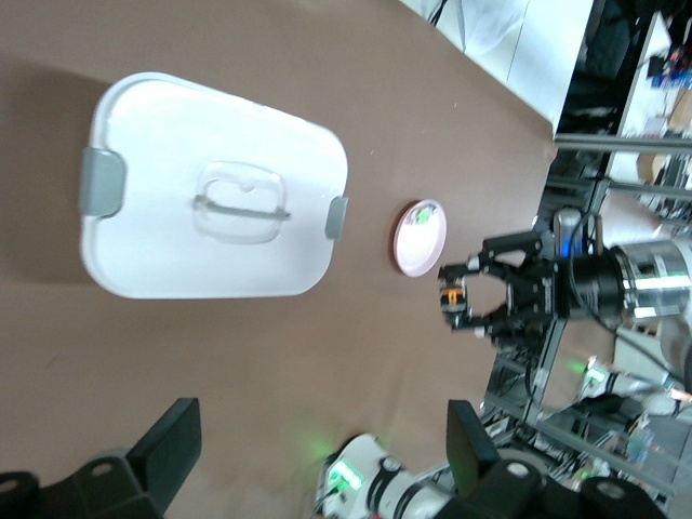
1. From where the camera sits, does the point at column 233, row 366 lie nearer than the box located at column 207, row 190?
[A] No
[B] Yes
A
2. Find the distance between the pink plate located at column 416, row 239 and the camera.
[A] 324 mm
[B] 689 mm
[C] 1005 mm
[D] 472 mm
C
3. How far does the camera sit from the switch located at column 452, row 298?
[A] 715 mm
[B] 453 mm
B
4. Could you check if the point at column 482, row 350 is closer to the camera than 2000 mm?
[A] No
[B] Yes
B
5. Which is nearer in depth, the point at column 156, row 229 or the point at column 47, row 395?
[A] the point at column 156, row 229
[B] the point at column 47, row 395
A
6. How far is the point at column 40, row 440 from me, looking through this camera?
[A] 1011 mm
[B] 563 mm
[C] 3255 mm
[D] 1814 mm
B
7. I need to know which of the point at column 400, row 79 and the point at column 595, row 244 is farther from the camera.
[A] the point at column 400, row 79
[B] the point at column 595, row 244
A
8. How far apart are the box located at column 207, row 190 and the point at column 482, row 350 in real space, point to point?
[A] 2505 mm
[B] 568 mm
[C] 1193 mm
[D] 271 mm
C
